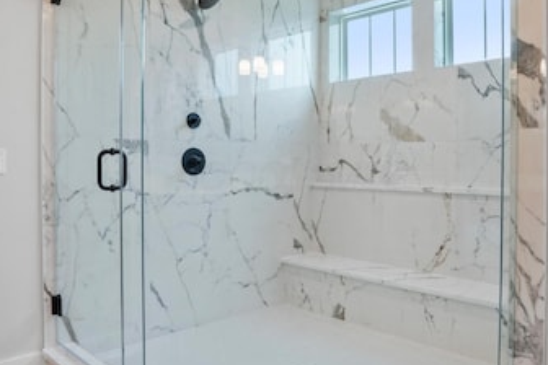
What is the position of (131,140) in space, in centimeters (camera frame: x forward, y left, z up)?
(234, 66, 20)

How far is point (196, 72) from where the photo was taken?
2.95m

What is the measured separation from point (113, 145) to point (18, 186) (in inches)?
20.0

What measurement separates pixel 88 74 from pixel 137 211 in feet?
2.38

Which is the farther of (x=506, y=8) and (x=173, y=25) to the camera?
(x=173, y=25)

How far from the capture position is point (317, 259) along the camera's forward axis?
3.23 metres

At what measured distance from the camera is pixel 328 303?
3.01 metres

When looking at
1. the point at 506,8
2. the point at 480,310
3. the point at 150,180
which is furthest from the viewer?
the point at 150,180

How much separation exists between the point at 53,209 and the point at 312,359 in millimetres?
1481

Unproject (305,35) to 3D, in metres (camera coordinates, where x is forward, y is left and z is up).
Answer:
(3.42, -0.23, 1.03)

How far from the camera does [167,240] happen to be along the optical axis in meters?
2.86

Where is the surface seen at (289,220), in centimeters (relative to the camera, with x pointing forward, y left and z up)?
(338, -11, -26)

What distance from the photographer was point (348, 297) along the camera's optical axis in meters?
2.91

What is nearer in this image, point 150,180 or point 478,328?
point 478,328

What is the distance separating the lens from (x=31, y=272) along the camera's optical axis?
2.49 meters

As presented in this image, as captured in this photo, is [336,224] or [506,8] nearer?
[506,8]

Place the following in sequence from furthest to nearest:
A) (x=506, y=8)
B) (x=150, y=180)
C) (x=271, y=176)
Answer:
(x=271, y=176)
(x=150, y=180)
(x=506, y=8)

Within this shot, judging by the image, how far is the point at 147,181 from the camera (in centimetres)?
274

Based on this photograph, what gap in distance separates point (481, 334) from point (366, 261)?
0.96 metres

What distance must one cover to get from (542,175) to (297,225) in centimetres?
189

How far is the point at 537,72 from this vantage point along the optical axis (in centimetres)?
173

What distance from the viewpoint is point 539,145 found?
5.68 ft

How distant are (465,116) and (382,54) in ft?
2.47
